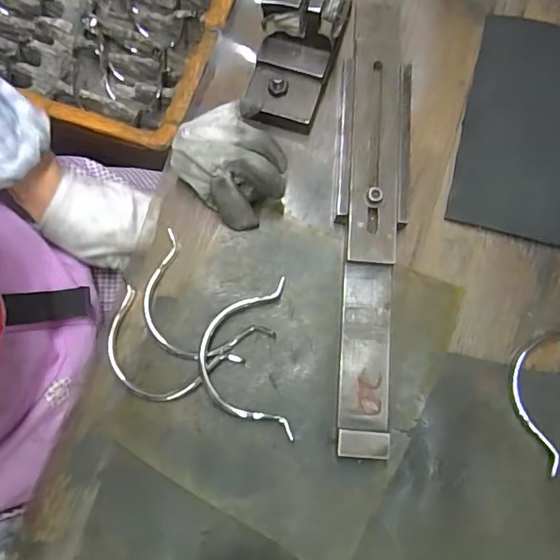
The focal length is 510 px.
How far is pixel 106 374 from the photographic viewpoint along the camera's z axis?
1.352 feet

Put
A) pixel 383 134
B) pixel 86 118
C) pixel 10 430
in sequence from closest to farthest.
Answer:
pixel 10 430
pixel 383 134
pixel 86 118

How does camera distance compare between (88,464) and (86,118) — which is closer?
(88,464)

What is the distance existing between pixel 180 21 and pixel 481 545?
66.1cm

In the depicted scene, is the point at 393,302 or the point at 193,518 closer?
the point at 193,518

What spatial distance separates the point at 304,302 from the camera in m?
0.419

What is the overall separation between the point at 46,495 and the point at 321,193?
0.329 m

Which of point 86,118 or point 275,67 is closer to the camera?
point 275,67

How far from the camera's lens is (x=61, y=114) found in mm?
601

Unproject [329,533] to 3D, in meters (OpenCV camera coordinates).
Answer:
(0.037, 0.189, 0.377)

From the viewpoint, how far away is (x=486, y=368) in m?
0.410

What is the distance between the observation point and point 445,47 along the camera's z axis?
0.468 m

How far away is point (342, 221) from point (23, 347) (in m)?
0.267

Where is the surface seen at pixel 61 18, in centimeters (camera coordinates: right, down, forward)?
(-27.7, -33.2, 64.0)

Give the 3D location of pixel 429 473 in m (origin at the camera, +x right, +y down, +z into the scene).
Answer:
(0.114, 0.147, 0.386)

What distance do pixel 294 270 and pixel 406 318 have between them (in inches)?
3.97

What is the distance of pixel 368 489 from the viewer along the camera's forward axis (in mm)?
386

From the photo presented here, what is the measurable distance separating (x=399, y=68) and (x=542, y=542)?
39.8 cm

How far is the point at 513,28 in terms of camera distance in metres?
0.474

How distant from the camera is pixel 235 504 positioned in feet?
1.252

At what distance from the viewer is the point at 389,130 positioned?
435 millimetres

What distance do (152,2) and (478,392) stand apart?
2.080ft

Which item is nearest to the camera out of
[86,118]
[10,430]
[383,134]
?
[10,430]
